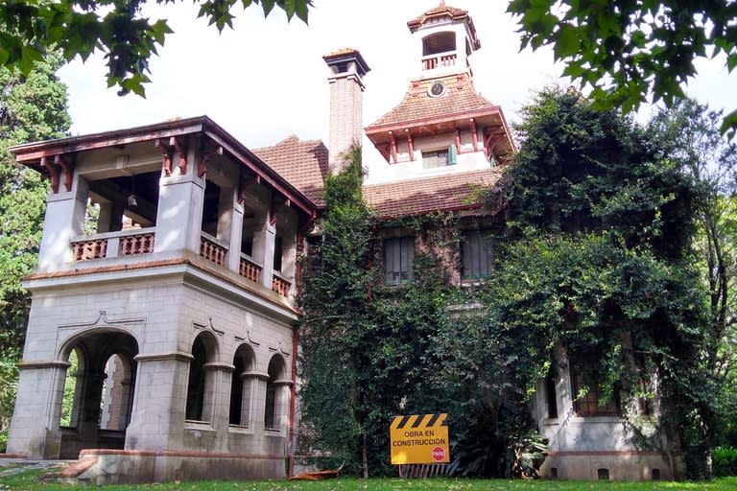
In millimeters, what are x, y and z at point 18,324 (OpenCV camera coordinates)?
(-12123, 2744, 23719)

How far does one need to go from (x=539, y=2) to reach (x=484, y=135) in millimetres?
20714

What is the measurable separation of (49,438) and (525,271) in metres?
11.3

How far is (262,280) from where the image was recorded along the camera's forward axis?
1864cm

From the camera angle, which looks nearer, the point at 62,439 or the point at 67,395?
the point at 62,439

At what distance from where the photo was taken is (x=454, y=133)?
25578 millimetres

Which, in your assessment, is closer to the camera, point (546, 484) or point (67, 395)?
point (546, 484)

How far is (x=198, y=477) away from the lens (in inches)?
579

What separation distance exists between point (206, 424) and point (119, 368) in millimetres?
7983

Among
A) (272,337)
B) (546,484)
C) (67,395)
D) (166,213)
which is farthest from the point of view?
(67,395)

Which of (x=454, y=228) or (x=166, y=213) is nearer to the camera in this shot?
(x=166, y=213)

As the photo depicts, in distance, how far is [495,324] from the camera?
53.8 ft

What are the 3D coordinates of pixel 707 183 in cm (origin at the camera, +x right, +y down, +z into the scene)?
(847, -155, 1709)

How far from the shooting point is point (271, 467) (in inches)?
709

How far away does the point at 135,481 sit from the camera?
43.5 ft

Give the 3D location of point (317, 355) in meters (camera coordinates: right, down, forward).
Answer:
(-1.46, 3.12, 19.45)

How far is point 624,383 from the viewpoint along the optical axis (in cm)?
1559

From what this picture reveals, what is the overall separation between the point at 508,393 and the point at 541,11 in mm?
12975

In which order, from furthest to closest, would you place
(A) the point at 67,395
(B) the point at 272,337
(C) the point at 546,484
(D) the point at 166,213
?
(A) the point at 67,395
(B) the point at 272,337
(D) the point at 166,213
(C) the point at 546,484

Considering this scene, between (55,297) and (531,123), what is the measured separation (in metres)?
12.6

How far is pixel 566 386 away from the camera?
1658 centimetres

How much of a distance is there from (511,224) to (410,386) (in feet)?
16.6

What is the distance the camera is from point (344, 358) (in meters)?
19.0
